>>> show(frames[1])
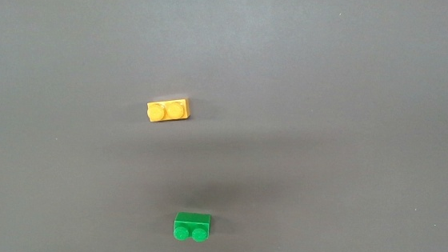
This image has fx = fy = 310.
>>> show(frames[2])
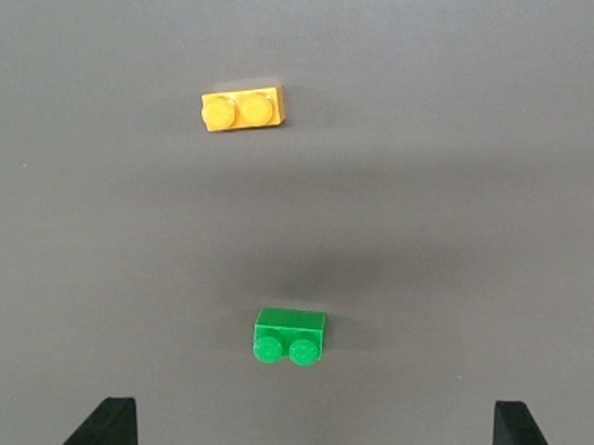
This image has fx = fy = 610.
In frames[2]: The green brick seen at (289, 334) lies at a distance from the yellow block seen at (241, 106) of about 8.3 in.
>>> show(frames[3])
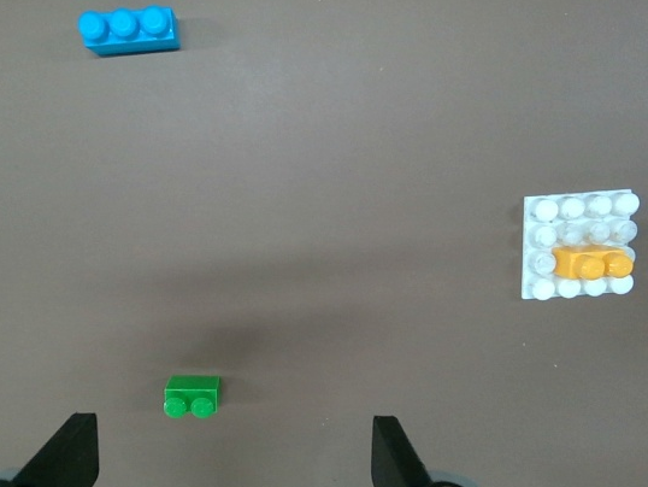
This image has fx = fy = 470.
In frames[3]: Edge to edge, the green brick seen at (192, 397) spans 2.6 in.
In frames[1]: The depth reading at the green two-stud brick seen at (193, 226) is 21.8 in.
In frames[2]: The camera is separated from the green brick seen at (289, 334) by 21.8 in.
